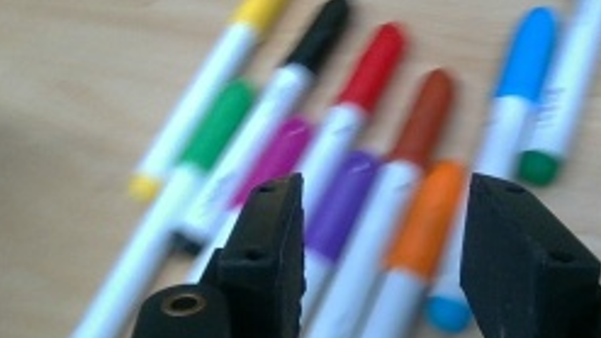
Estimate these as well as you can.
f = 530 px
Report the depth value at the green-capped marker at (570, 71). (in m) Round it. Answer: approximately 0.20 m
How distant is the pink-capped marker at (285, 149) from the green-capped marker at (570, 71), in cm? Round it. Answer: approximately 11 cm
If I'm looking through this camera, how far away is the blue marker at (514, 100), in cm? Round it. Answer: approximately 20 cm
